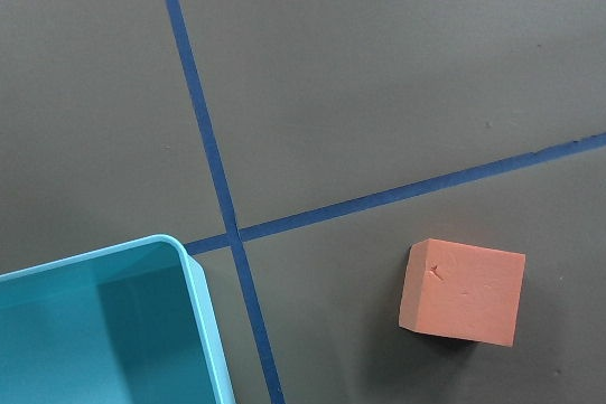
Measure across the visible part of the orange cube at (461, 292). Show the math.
Physical size ≈ 5.9 cm
Edges: (454, 337), (469, 246)
Size in pixels = √((469 - 454)² + (337 - 246)²) = 92 px
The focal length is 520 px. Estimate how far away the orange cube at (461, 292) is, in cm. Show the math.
Depth = focal length × physical size / size in pixels = 520 × 5.9 / 92 = 33.3 cm
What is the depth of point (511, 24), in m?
0.393
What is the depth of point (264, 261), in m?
0.392
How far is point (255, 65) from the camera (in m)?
0.394
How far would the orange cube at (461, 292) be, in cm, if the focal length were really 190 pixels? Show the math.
Depth = focal length × physical size / size in pixels = 190 × 5.9 / 92 = 12.2 cm
